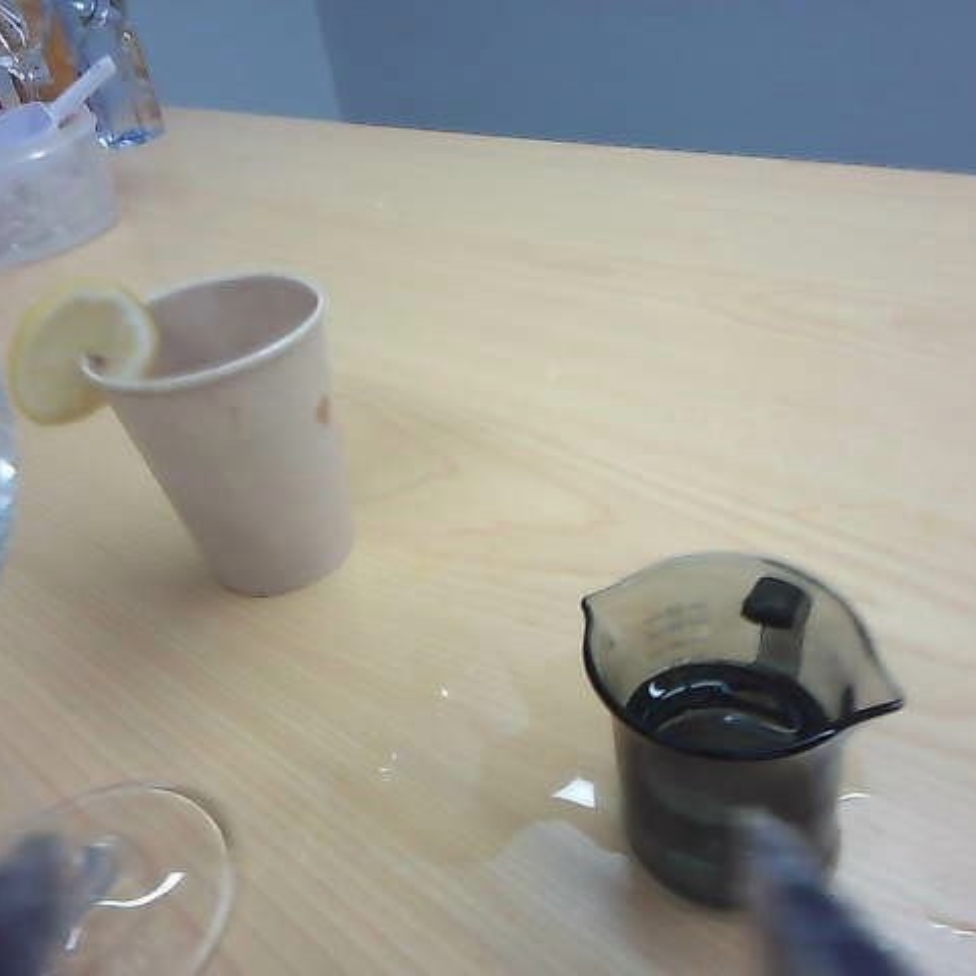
length estimate for the paper cup = 10.8 cm
width of the paper cup = 6.3 cm
